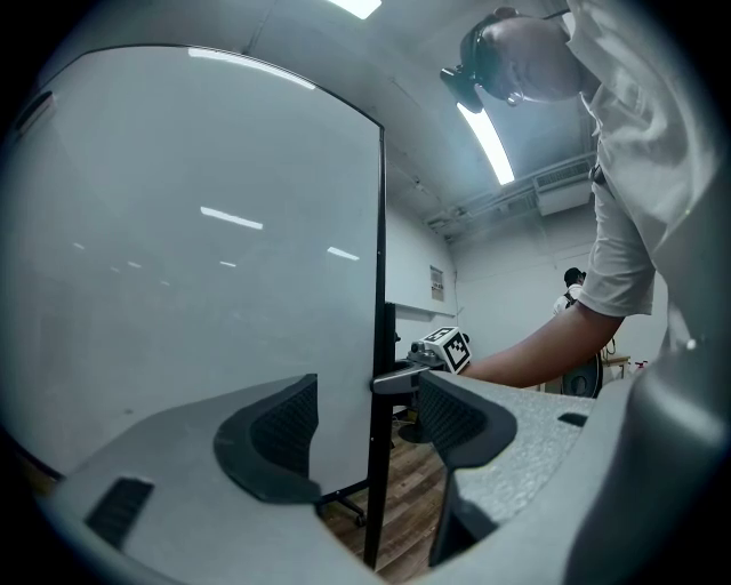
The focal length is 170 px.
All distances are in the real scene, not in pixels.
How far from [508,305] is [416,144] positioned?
9.484 ft

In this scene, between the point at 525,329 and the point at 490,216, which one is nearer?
the point at 525,329

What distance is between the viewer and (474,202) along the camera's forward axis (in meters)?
2.454

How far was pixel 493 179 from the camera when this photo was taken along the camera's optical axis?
2.062 metres

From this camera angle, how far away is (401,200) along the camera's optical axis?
2.627 meters

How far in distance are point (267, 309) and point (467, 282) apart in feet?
11.878

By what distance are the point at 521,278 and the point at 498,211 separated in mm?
1371

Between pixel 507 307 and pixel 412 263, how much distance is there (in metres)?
1.862

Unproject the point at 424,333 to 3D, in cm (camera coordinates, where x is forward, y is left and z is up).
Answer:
(256.3, -86.6, -64.6)

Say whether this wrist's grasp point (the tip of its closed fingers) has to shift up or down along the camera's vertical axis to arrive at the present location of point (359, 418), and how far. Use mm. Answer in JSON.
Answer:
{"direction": "down", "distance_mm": 142}

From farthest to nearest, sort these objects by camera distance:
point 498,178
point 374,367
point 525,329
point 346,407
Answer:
1. point 525,329
2. point 498,178
3. point 374,367
4. point 346,407

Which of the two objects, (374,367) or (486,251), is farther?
(486,251)

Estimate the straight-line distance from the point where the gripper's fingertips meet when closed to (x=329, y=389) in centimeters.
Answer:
13.6

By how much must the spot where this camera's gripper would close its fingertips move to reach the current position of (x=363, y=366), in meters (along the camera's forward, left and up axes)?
(0.136, 0.015, -0.059)

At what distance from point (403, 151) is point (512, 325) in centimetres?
317.0

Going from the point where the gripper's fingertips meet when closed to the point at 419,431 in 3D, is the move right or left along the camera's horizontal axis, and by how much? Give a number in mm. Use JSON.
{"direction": "right", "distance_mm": 586}

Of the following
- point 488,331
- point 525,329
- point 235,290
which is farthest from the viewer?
point 488,331

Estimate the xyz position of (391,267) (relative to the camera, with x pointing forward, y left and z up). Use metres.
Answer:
(2.226, -0.299, 0.306)

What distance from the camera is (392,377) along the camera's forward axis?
24.0cm

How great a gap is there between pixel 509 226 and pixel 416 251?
198.5cm

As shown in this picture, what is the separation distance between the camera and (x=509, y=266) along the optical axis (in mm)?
2562

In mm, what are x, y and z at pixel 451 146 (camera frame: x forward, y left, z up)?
(1757, -1101, 1911)

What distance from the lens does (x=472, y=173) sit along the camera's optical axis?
206.1 cm

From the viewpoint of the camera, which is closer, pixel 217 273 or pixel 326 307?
pixel 217 273

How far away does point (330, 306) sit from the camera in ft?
0.755

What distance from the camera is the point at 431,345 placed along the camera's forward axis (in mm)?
293

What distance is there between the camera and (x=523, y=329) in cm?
223.3
